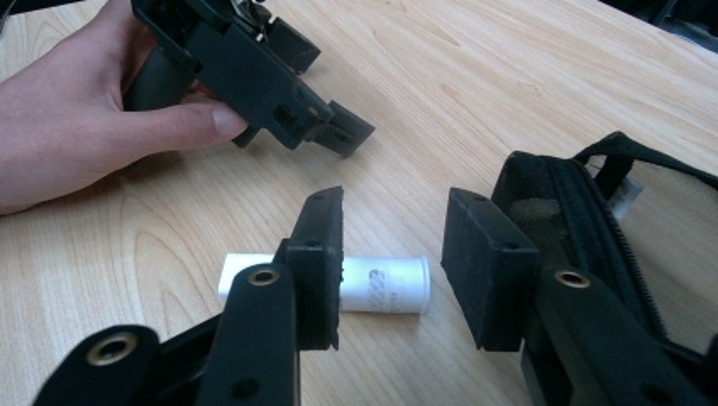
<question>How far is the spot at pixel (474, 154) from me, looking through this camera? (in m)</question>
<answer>0.236</answer>
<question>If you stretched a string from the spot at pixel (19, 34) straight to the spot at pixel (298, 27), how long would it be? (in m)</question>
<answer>0.225</answer>
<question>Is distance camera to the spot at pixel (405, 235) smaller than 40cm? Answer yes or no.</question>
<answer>Yes.</answer>
